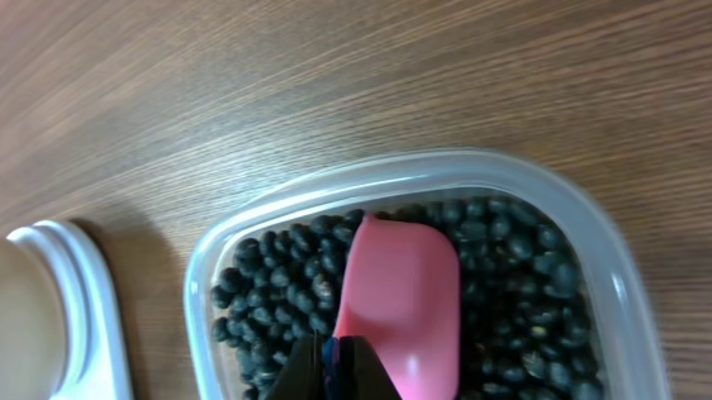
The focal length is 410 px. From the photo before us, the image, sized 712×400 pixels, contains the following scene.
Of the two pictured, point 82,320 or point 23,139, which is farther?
point 23,139

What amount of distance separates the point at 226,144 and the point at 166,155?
0.060m

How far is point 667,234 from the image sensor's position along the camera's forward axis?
0.153 m

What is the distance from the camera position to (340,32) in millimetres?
214

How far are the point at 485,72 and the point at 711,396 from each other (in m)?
0.146

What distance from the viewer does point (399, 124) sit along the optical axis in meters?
0.201

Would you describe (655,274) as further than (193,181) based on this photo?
No

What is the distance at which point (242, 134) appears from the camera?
0.819 ft

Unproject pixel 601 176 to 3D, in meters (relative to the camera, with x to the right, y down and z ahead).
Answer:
(0.094, -0.009, 0.162)

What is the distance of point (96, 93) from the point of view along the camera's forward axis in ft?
1.061

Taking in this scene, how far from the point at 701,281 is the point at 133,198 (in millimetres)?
333

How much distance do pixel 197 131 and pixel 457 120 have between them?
0.172 m

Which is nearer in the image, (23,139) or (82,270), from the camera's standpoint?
(82,270)

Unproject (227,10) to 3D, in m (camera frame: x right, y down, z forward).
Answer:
(-0.080, -0.117, 0.251)

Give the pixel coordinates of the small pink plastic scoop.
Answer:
(406, 310)

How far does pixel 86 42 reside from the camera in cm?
32.7

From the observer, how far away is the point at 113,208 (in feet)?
1.048

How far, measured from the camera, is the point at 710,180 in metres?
0.147
